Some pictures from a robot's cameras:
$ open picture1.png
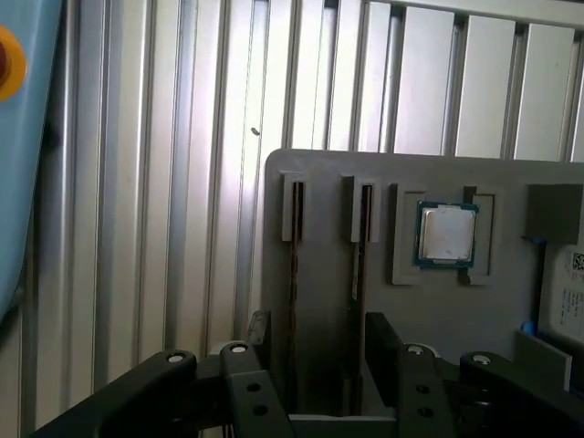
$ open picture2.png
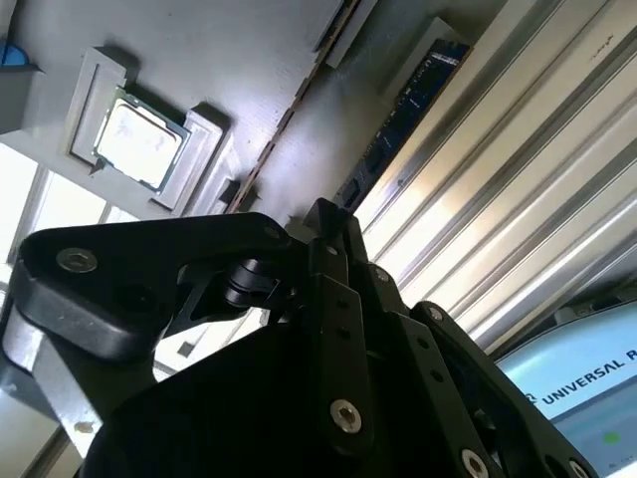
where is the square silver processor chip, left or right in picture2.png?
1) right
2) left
2

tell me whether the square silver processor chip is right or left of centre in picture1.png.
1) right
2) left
1

